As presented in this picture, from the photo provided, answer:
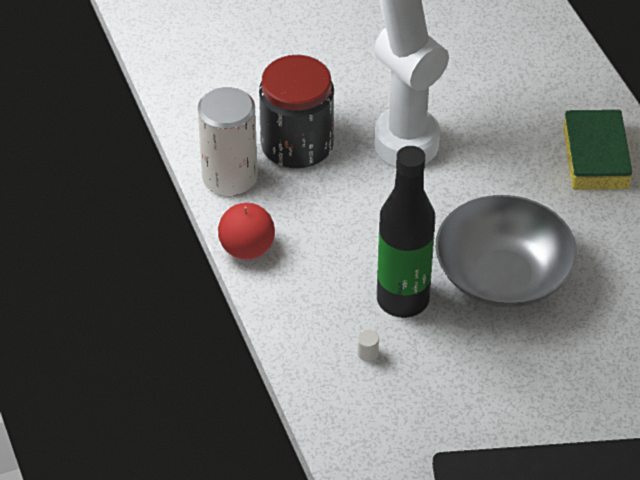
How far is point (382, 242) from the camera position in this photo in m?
2.046

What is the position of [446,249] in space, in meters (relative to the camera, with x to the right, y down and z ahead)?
(0.143, 0.011, 2.150)

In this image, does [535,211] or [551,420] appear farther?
[535,211]

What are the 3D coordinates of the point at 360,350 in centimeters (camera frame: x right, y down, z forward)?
(4.4, 12.0, 206.9)

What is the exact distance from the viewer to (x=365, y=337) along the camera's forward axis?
2066 mm

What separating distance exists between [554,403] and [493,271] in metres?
0.189

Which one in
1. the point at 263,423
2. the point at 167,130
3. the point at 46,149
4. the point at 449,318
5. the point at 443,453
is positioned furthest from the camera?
the point at 46,149

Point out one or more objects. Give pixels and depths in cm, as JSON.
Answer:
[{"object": "can", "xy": [228, 141], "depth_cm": 216.2}, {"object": "jar", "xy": [296, 111], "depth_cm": 219.2}]

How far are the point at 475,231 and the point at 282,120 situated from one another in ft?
0.842

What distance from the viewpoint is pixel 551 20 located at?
2.435 metres

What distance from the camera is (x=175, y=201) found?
11.455 ft

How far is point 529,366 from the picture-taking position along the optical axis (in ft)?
6.811

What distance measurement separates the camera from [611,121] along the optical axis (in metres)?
2.276

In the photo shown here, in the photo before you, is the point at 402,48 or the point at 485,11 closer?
the point at 402,48

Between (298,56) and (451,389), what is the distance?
446 millimetres

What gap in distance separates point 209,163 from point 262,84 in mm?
110

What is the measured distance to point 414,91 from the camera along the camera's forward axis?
7.182 ft

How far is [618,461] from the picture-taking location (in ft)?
6.500
